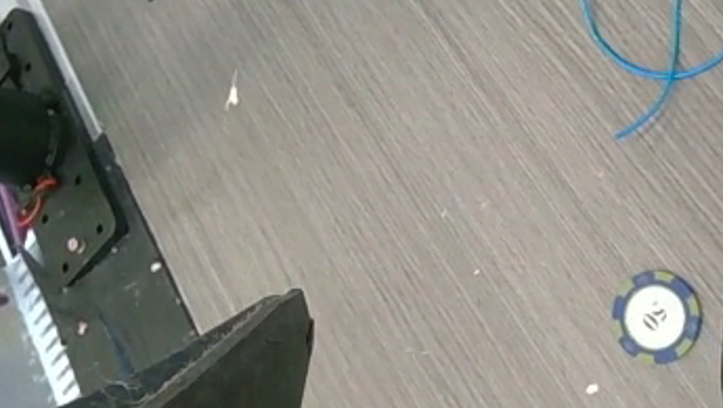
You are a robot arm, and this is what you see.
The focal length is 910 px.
**Question:** depth of the spot at [189, 302]
a. 26 cm
b. 6 cm
c. 12 cm
d. 56 cm
**Answer:** d

**Question:** In the actual world, the spot at [147, 319] is how far from the spot at [338, 212]?
a. 16 cm
b. 8 cm
**Answer:** a

**Question:** Tell me whether the spot at [147, 319] is closer to the camera than the spot at [338, 191].
a. Yes
b. No
**Answer:** b

**Question:** What distance is the spot at [642, 86] from the camera at?
a. 57 cm
b. 39 cm
**Answer:** b

**Question:** Distance from camera to the spot at [338, 212]: does it exceed 20 cm?
a. No
b. Yes
**Answer:** b

